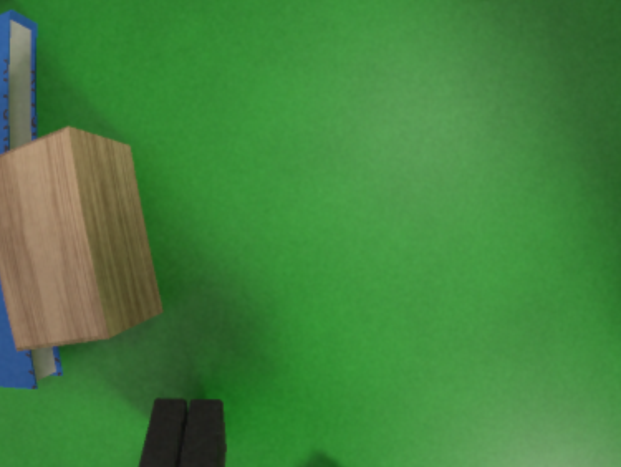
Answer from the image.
> Let me check the distance from the spot at pixel (451, 32) to the block at pixel (70, 239). Use inches. Digits only.
4.6
> What's the distance to the spot at pixel (310, 254) from the camera position in inches? Digits only.
5.1
> Need to know the nearer one: the block at pixel (70, 239) or the spot at pixel (166, 378).
block at pixel (70, 239)
> Need depth of the spot at pixel (398, 327) from the camera. Use inches. Digits only.
5.1
> Guess how far the spot at pixel (446, 269) is from the lens. Use inches. Digits only.
5.0
